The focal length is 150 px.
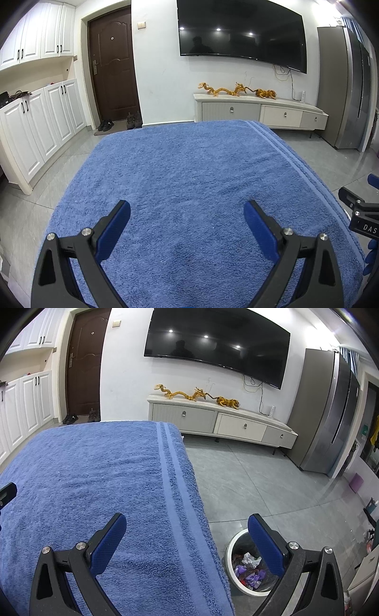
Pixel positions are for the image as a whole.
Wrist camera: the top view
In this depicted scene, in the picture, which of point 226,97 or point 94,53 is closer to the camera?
point 226,97

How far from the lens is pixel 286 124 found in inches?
52.15

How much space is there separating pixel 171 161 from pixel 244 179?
16.1cm

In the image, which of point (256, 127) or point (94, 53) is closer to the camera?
point (256, 127)

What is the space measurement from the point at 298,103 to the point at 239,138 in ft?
5.233

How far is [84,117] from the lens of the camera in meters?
1.820

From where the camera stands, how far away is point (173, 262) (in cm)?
14.6

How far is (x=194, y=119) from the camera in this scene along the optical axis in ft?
5.253

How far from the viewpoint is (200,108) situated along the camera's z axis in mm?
1235

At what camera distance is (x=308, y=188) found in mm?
220

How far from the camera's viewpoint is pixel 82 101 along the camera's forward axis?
1696mm

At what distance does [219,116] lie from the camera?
1.283 meters

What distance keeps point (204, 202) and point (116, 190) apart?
0.165m

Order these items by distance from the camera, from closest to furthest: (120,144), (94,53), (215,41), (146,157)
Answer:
(146,157) < (120,144) < (215,41) < (94,53)

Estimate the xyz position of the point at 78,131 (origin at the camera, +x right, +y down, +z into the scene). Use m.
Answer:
(-1.642, -0.422, 1.731)

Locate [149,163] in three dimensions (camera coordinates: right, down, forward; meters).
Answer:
(-0.085, 0.009, 0.322)

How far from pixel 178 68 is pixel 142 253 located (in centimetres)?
153.2
